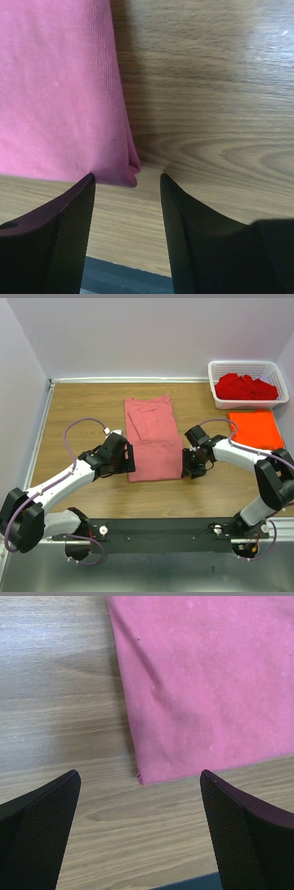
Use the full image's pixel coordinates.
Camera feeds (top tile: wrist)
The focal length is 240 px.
Query: how far away is the spot at 83,53 from the camera in this shot
In millimetres, please.
Result: Somewhere near 96 mm.
Query: Tell me if the pink t-shirt at pixel 24,86 is farther away than the spot at 236,183.
Result: no
Query: which is deeper the spot at 198,140 or the spot at 271,81
Result: It's the spot at 198,140.
Query: Which of these two is further from the camera: the spot at 65,25, the spot at 230,228?
Result: Farther: the spot at 65,25
Query: I'm wondering how far the spot at 83,53 is from the pink t-shirt at pixel 24,86. In millimetres, please.
Result: That's roughly 39 mm.
